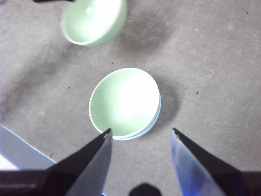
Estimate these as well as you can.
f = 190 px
Operator: Relative to the gripper, how far over to the left or right is the green bowl seen at (x=124, y=101)?
a: right 0.04 metres
b: left 0.04 metres
Robot: b: left 0.04 metres
Operator: Along the line the hand is pointing, how far ahead of the fingertips does the green bowl seen at (x=124, y=101) lie?
a: 0.39 metres
b: 0.26 metres
c: 0.59 metres
d: 0.18 metres
Robot: b: 0.26 metres
